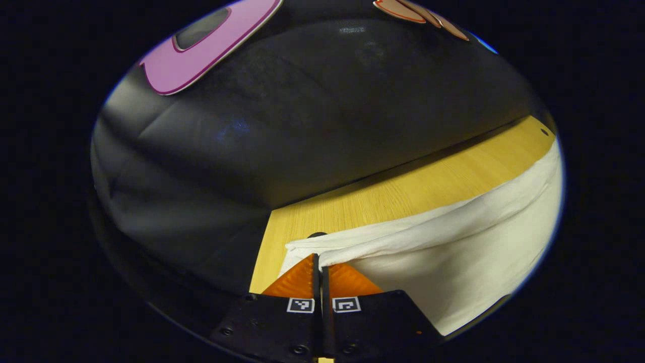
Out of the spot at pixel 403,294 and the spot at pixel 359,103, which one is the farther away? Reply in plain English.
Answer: I think the spot at pixel 359,103.
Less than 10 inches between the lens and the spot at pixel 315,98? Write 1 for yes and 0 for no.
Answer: 1
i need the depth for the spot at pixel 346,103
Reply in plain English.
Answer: Close to 5.7 inches.
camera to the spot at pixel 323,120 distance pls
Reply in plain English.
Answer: About 6.3 inches from the camera.
